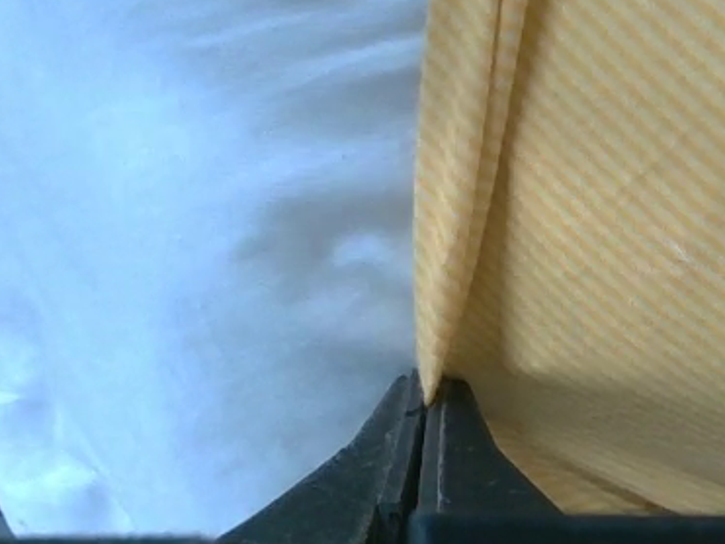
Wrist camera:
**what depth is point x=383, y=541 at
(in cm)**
8

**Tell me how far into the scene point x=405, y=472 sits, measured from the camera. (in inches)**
4

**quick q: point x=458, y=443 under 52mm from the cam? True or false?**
false

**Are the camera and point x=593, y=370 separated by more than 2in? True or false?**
true

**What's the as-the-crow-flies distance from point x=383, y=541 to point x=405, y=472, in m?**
0.02

